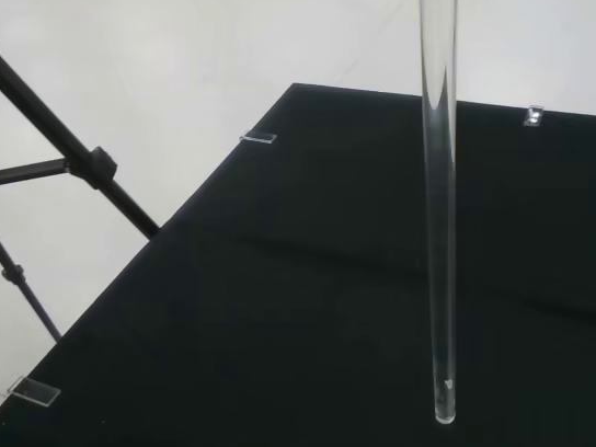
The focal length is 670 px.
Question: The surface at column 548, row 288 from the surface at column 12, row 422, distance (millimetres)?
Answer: Around 482 mm

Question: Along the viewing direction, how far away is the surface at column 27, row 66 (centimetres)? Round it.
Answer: Around 267 cm

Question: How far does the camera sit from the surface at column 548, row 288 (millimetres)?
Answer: Around 616 mm

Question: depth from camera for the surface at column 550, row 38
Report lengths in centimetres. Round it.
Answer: Around 199 cm

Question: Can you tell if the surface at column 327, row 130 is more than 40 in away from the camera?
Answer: Nope

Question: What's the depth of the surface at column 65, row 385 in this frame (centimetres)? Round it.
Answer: Around 59 cm

